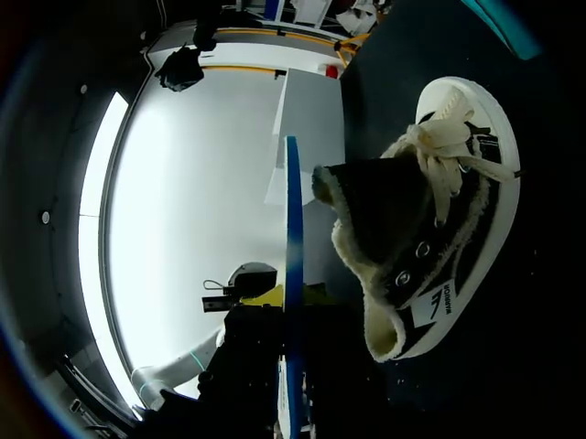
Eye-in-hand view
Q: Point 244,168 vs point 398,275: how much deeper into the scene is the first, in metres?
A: Along the optical axis, point 244,168 is offset behind point 398,275 by 1.53 m.
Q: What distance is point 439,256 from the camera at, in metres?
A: The distance from the camera to point 439,256 is 0.08 m.
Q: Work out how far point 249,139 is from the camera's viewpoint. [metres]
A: Point 249,139 appears at a camera distance of 1.62 m.
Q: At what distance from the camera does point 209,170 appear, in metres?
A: The z-distance from the camera to point 209,170 is 1.56 m.
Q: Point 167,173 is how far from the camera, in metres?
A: From the viewpoint of this photo, point 167,173 is 1.48 m away.
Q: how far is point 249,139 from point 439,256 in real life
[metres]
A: Point 249,139 lies at a distance from point 439,256 of about 1.76 m.
